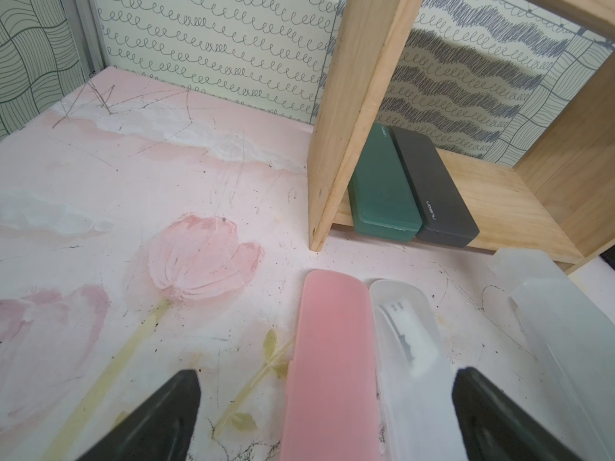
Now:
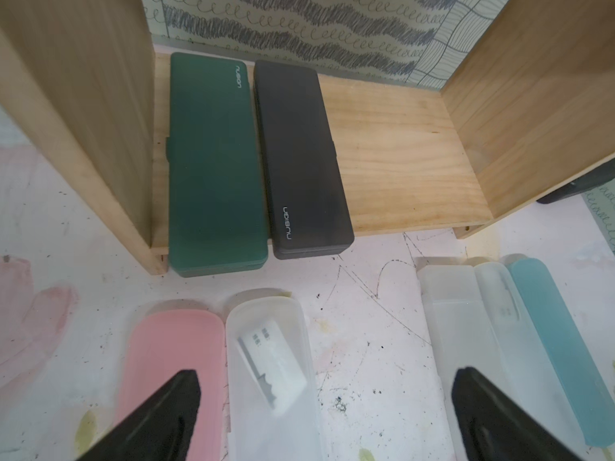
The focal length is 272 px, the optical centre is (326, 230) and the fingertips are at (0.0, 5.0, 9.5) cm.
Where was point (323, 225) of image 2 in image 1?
[455, 218]
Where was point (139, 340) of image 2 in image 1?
[311, 284]
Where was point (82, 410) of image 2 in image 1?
[267, 327]
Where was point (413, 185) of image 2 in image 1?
[508, 219]
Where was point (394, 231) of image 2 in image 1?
[500, 246]
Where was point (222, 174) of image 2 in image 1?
[384, 175]
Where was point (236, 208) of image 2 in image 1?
[397, 194]
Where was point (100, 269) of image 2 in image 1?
[277, 239]
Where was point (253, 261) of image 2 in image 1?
[412, 227]
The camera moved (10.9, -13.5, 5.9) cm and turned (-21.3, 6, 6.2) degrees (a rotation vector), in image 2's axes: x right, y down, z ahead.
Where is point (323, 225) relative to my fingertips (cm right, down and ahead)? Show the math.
Same point in image 1: (455, 218)
Lens distortion: small
With the camera's turn undone = (455, 218) rotated by (21.3, -6, -6.2) degrees = (424, 99)
Disparity in y = 99 − 225 = -126 px
Pixels from centre = 99 − 230 = -131 px
Depth = (focal length × move down − pixels from centre × move ahead) / disparity = (272 × (-13.5) − (-131) × 5.9) / (-126) = (-3672 − (-772.9)) / (-126) = -2899.1 / (-126) = 23.0 cm
Right of the camera = (x − centre x) × depth / focal length = (323 − 326) × 23.0 / 272 = -0.3 cm
Down from the camera = (y − centre y) × depth / focal length = (225 − 230) × 23.0 / 272 = -0.4 cm
Offset = (right, down, depth) − fingertips = (-0.3, -0.4, 23.0) − (0.0, 5.0, 9.5) = (-0.3, -5.4, 13.5) cm
If I closed now, would that point be between the fingertips? no
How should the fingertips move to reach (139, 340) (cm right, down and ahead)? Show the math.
Same point in image 1: (311, 284)
Lens distortion: small
With the camera's turn undone = (311, 284) rotated by (21.3, -6, -6.2) degrees = (282, 185)
Disparity in y = 185 − 340 = -155 px
Pixels from centre = 185 − 230 = -45 px
Depth = (focal length × move down − pixels from centre × move ahead) / disparity = (272 × (-13.5) − (-45) × 5.9) / (-155) = (-3672 − (-265.5)) / (-155) = -3406.5 / (-155) = 22.0 cm
Right of the camera ≈ -15.2 cm
Down from the camera ≈ 8.4 cm
Offset = (right, down, depth) − fingertips = (-15.2, 8.4, 22.0) − (0.0, 5.0, 9.5) = (-15.2, 3.4, 12.5) cm
If I closed now, would that point be between the fingertips? no
